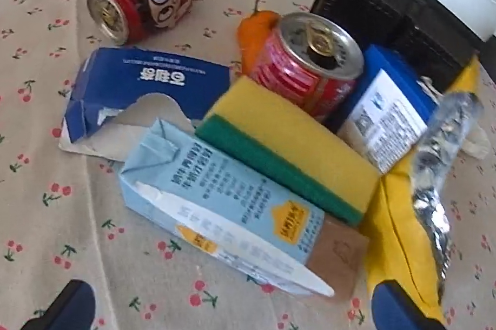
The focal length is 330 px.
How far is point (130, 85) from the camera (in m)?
0.185
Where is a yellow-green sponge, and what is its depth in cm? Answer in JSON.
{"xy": [290, 148], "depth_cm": 14.1}
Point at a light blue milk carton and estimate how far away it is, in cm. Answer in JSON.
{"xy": [242, 219], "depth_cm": 14.1}
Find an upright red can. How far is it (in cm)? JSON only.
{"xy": [307, 65], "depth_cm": 14.1}
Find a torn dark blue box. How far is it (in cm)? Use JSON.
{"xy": [141, 88], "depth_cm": 18.6}
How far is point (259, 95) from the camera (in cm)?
13.8
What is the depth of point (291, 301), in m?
0.182
